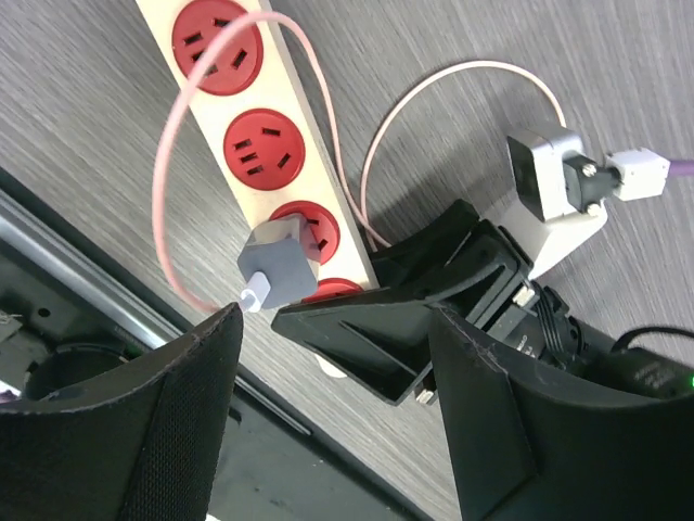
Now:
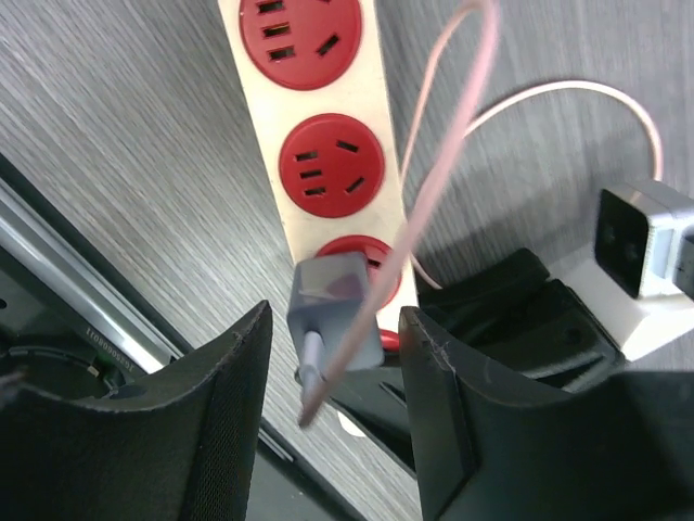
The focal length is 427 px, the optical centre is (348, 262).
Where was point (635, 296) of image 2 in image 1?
[543, 220]
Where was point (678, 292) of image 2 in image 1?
[574, 210]
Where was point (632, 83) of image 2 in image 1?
[519, 55]
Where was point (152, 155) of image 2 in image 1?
[145, 176]
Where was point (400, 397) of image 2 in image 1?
[369, 336]
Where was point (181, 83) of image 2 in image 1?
[159, 116]
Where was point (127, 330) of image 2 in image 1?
[146, 325]
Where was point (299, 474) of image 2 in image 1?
[318, 445]
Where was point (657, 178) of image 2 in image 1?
[564, 129]
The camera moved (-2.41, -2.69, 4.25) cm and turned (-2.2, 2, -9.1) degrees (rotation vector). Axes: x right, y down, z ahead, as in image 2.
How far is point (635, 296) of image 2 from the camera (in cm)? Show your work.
In image 1: (543, 220)
Lens distortion: small
Without the rotation = (543, 220) rotated by (2.2, -2, 9.1) degrees = (531, 234)
Shift in x = 531 - 635 = -104 px
Pixels from centre = 531 - 348 = 183 px
Depth = (focal length * move right - pixels from centre * move ahead) / shift = (427 * (-2.41) - 183 * 4.25) / (-104) = (-1029.07 - 777.75) / (-104) = -1806.82 / (-104) = 17.4 cm
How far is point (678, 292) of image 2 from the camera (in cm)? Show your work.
In image 1: (574, 210)
Lens distortion: small
Without the rotation = (574, 210) rotated by (2.2, -2, 9.1) degrees = (563, 229)
Shift in x = 563 - 678 = -115 px
Pixels from centre = 563 - 348 = 215 px
Depth = (focal length * move right - pixels from centre * move ahead) / shift = (427 * (-2.41) - 215 * 4.25) / (-115) = (-1029.07 - 913.75) / (-115) = -1942.82 / (-115) = 16.9 cm
